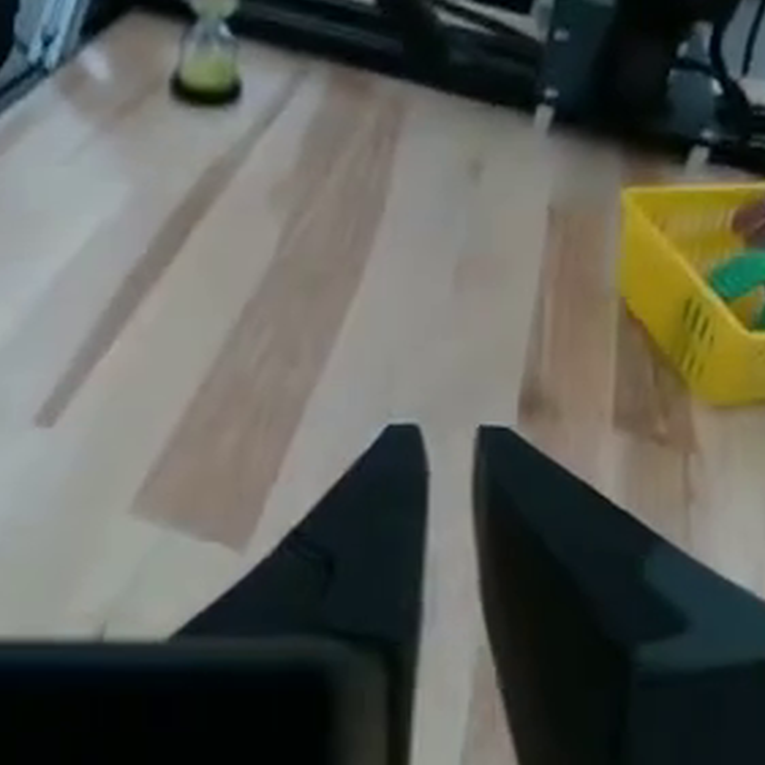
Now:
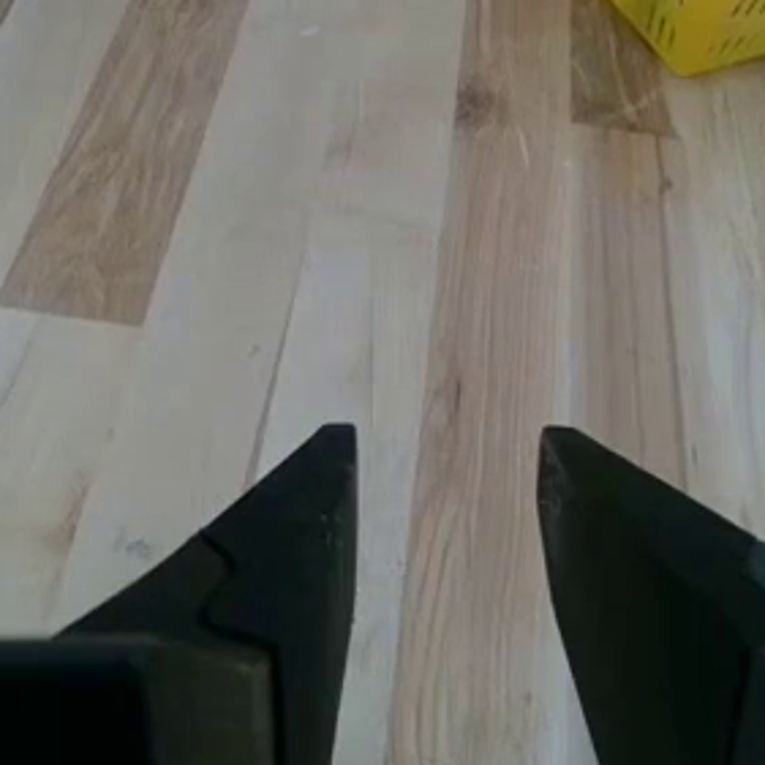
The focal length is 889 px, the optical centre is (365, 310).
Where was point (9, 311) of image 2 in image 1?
[138, 521]
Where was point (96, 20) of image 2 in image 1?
[232, 291]
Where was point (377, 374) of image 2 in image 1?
[439, 622]
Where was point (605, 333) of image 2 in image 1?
hidden
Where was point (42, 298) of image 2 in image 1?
[166, 515]
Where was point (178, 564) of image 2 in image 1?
on the gripper
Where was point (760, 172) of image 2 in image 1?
out of view
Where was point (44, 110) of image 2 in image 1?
[184, 358]
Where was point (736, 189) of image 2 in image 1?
[750, 507]
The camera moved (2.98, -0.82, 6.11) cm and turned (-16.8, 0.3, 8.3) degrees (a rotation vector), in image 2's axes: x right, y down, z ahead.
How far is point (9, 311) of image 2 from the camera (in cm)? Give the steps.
In image 1: (138, 521)
Lens distortion: small
Without the rotation = (138, 521) rotated by (16.8, -0.3, -8.3) degrees = (153, 287)
Disparity in x = 153 − 9 = 144 px
Pixels from centre = 153 − 365 = -212 px
Depth = (focal length × move right − pixels from centre × move ahead) / disparity = (889 × 2.98 − (-212) × 6.11) / 144 = (2649.22 − (-1295.32)) / 144 = 3944.54 / 144 = 27.4 cm
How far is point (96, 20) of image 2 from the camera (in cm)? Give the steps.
In image 1: (232, 291)
Lens distortion: small
Without the rotation = (232, 291) rotated by (16.8, -0.3, -8.3) degrees = (200, 43)
Disparity in x = 200 − 96 = 104 px
Pixels from centre = 200 − 365 = -165 px
Depth = (focal length × move right − pixels from centre × move ahead) / disparity = (889 × 2.98 − (-165) × 6.11) / 104 = (2649.22 − (-1008.15)) / 104 = 3657.37 / 104 = 35.2 cm
